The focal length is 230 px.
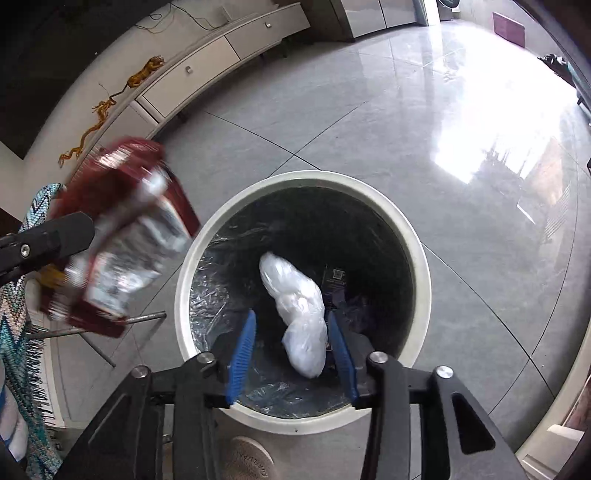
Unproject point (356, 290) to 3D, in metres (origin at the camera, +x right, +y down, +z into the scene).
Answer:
(0.092, 0.047, 0.313)

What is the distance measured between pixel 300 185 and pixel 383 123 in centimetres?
53.7

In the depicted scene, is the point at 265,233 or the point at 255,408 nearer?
the point at 255,408

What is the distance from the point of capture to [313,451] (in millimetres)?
330

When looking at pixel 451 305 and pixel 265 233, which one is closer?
pixel 265 233

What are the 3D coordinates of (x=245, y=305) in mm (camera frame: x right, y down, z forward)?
(-61, 64, 294)

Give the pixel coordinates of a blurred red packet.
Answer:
[122, 236]

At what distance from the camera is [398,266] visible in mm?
196

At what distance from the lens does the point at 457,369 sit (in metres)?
0.30

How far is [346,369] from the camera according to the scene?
0.08 metres

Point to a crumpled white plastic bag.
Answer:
(301, 314)

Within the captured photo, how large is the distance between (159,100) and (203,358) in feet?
4.46

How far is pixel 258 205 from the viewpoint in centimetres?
25.7

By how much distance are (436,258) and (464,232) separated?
96 mm

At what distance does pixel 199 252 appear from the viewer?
250 mm

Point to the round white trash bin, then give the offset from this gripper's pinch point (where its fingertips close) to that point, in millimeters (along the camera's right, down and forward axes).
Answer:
[406,240], offset (94, -51, 41)

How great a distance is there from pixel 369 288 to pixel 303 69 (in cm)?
117.9

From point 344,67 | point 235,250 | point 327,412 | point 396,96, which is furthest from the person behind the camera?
point 344,67

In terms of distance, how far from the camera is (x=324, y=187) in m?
0.23

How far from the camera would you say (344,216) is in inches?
9.62
